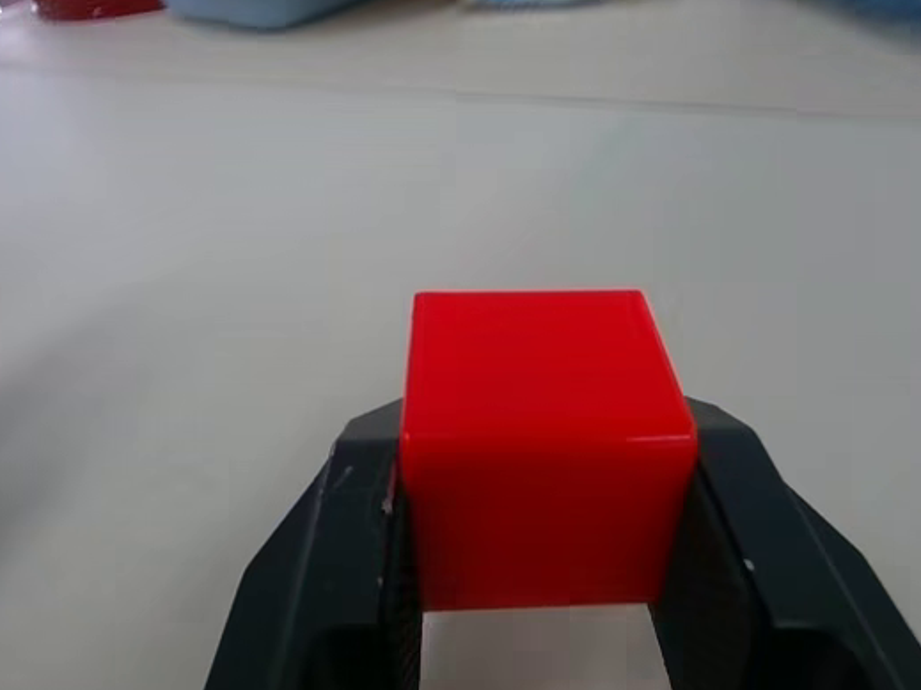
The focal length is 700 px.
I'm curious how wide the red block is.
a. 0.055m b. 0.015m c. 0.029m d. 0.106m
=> c.
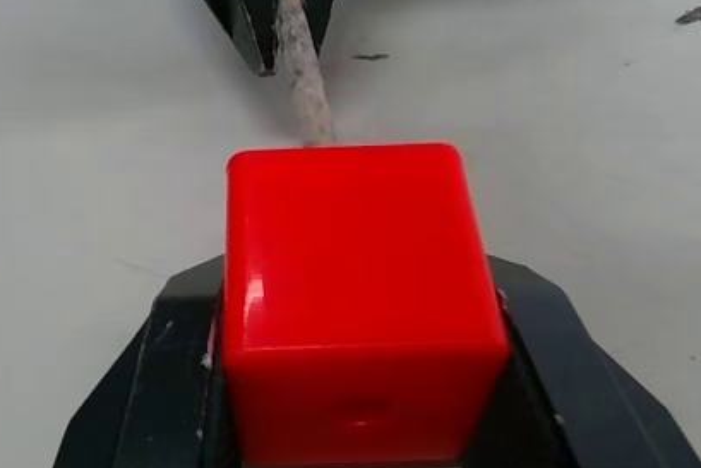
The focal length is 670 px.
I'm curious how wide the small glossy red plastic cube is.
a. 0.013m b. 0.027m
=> b.
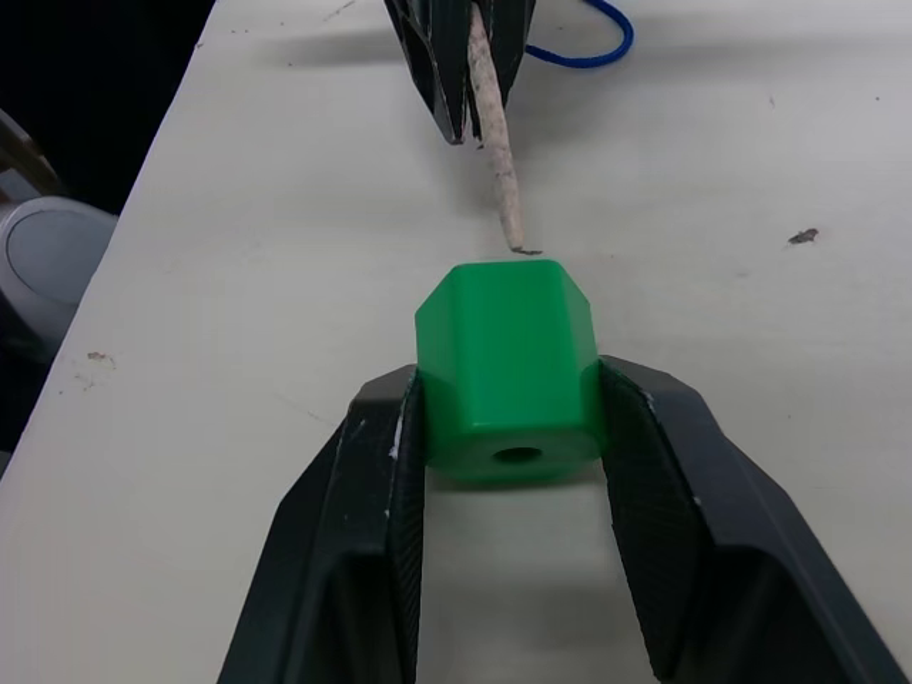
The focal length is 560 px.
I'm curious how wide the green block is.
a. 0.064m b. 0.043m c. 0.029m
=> c.
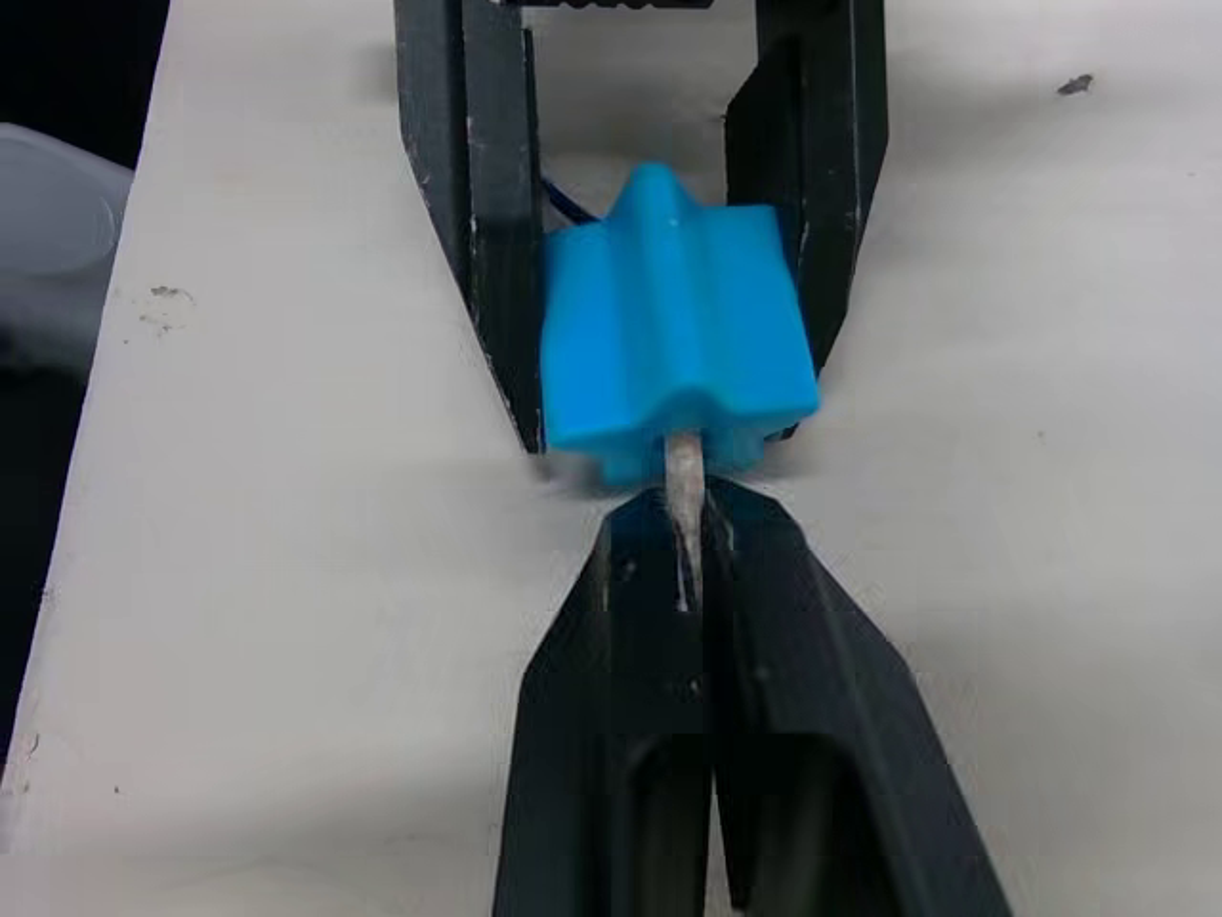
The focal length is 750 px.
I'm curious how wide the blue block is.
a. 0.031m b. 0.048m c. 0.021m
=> a.
